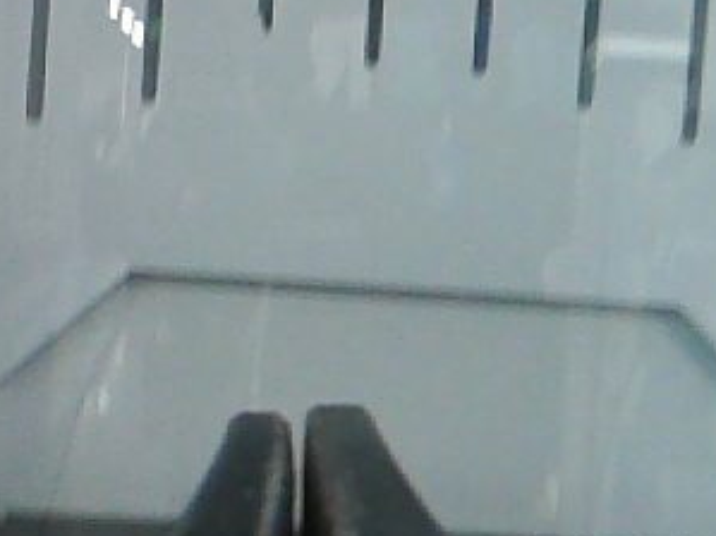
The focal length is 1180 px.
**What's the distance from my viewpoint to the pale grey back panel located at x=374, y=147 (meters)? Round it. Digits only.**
1.02

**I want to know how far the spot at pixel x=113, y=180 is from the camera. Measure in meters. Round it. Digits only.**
1.03

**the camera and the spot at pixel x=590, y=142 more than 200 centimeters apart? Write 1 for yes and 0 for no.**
0

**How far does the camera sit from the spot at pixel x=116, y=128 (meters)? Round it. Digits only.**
1.01

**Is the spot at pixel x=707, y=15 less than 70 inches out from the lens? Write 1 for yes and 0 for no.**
1

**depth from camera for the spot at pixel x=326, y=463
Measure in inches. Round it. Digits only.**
4

